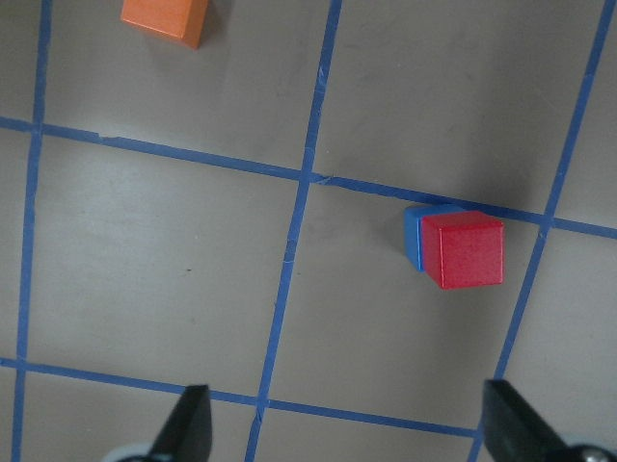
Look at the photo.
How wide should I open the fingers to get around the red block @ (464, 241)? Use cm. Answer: Maybe 6.1 centimetres.
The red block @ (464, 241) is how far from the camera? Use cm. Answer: That's 33.8 centimetres.
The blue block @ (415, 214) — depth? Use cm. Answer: Maybe 40.2 centimetres.
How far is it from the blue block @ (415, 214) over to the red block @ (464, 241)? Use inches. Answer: Roughly 2.8 inches in a straight line.
